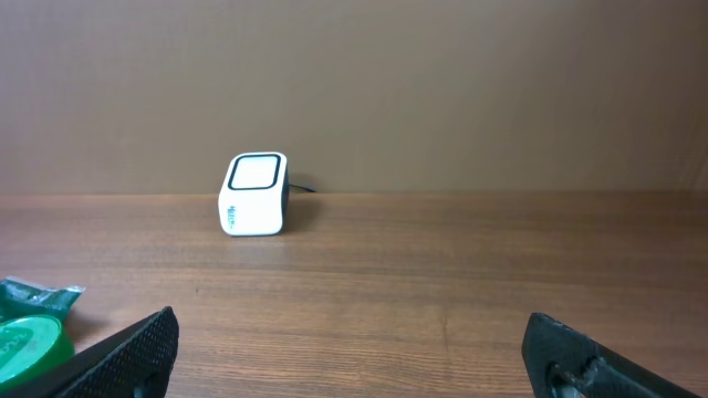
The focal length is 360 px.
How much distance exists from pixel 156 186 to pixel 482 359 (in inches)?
24.77

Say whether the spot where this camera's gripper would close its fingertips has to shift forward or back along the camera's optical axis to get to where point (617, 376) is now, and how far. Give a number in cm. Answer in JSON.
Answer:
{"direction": "back", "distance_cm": 3.2}

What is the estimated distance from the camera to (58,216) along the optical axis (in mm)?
610

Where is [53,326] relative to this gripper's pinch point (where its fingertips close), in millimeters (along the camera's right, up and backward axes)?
(-209, -56, -156)

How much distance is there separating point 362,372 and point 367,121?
0.399m

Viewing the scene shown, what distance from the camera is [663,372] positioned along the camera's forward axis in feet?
0.962

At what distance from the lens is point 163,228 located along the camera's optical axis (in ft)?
1.828

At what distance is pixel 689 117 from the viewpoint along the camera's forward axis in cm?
54.9

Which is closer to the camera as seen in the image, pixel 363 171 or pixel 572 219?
pixel 572 219

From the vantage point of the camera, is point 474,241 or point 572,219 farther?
point 572,219

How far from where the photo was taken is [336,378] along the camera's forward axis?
0.300 m

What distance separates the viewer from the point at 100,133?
25.20 inches

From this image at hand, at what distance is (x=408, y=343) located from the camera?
0.331m

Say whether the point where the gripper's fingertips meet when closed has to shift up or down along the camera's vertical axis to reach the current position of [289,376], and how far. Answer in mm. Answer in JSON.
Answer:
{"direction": "down", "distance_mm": 117}

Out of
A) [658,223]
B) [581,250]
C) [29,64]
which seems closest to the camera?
[581,250]

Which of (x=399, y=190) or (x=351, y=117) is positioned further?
(x=399, y=190)

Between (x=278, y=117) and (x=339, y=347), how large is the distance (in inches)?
15.79

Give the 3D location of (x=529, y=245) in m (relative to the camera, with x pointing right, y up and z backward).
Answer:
(0.235, -0.063, -0.469)

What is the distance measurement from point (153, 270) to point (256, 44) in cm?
36.0

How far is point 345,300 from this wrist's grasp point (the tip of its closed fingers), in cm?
30.4

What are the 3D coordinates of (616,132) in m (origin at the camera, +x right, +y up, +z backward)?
(0.425, 0.105, -0.567)

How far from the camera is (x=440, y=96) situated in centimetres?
56.6

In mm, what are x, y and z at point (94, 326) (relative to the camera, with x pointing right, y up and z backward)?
(-264, -133, -366)

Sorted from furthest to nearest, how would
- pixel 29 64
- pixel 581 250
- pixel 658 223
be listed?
pixel 29 64
pixel 658 223
pixel 581 250

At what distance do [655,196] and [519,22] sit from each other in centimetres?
36.9

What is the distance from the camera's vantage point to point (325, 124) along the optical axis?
1.969 ft

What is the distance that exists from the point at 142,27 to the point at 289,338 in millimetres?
528
